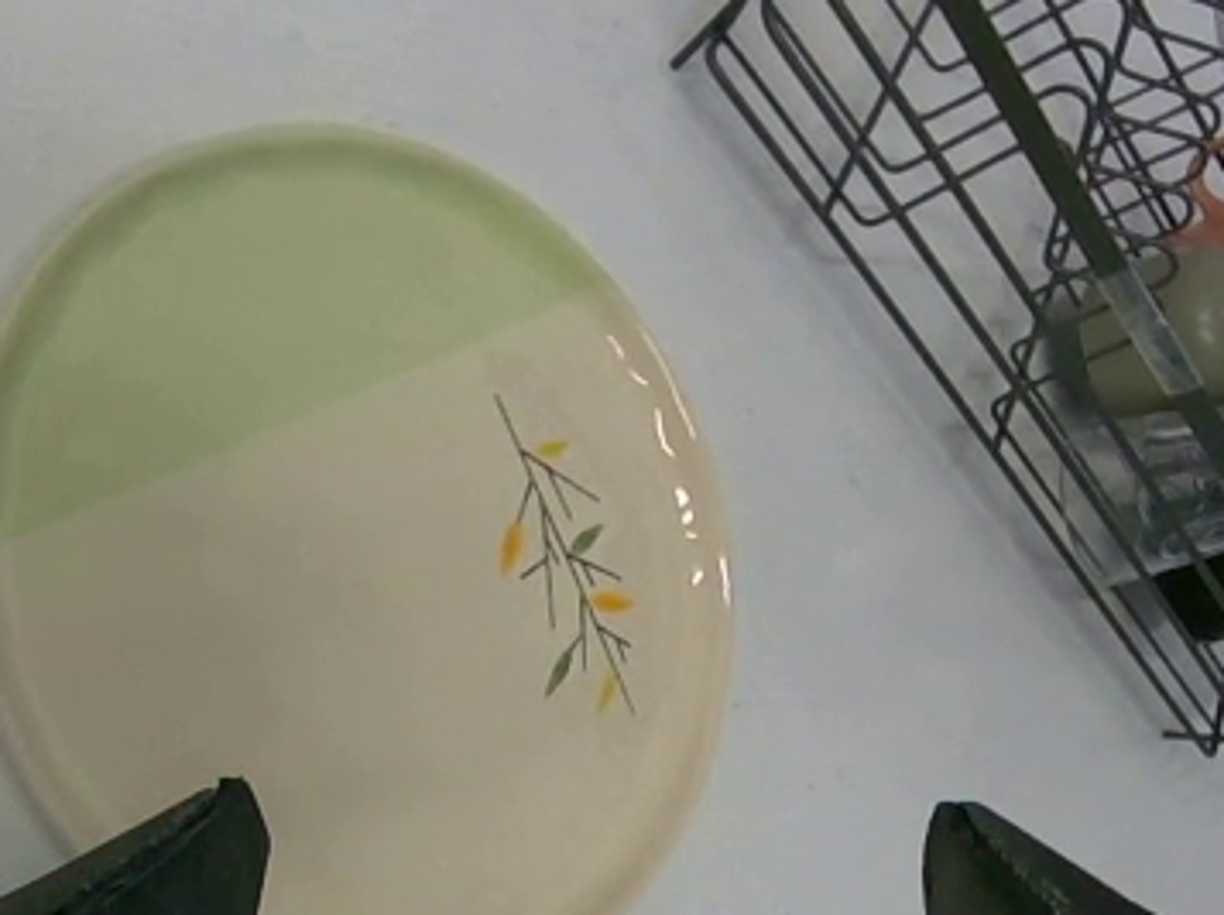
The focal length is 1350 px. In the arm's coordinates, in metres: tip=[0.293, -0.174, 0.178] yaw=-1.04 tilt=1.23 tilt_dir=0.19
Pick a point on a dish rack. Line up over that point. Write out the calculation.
Dish rack: pixel (1047, 149)
Spot straight below the gripper: (52, 869)
Error right in the picture ~ 0.193 m
Error up in the picture ~ 0.194 m
Picture right, in the arm's axes = (cos(yaw), sin(yaw)) = (cos(-1.04), sin(-1.04)) = (0.506, -0.862)
Picture up, in the arm's axes = (-sin(yaw), cos(yaw)) = (0.862, 0.506)
Move = error right * picture right + error up * picture up = 0.193 * (0.506, -0.862) + 0.194 * (0.862, 0.506) = (0.265, -0.068) m
Goal = tip + move = (0.293, -0.174) + (0.265, -0.068) = (0.558, -0.242) m
Distance to move = sqrt(0.265**2 + (-0.068)**2) = 0.274 m
Lined up already (within 0.02 m)? 0.274 >= 0.02, so no
